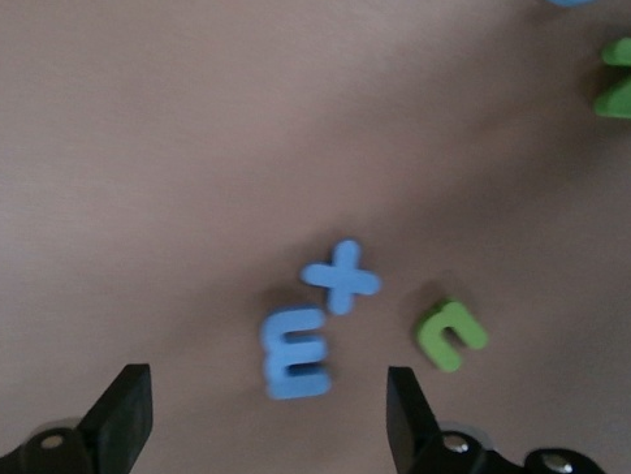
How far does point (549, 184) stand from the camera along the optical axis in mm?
208

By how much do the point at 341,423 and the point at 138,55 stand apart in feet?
0.56

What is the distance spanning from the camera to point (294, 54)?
19.0 centimetres

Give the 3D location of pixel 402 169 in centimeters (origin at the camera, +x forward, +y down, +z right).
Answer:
(20.2, -2.7, 3.5)

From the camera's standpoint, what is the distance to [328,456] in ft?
0.72

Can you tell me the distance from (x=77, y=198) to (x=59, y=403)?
8.5 centimetres

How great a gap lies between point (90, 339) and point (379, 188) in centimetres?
13.1

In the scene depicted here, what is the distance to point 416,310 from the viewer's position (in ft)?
0.70

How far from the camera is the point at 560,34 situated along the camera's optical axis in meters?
0.20

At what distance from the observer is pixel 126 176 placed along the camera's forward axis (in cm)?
19.3

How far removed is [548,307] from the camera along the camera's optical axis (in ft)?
0.71

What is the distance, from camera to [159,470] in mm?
215

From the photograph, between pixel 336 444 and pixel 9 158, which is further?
pixel 336 444

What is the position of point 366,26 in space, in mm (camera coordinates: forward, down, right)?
(191, -81, 19)

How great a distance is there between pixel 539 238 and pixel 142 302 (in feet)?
0.54

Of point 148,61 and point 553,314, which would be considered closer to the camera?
point 148,61

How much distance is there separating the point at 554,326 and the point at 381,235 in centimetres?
8.6

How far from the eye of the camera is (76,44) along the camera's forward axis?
183mm

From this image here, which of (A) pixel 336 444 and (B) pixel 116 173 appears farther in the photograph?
(A) pixel 336 444

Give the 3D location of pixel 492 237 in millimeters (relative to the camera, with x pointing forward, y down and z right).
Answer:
(210, 0, 73)

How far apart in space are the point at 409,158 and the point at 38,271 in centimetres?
15.4
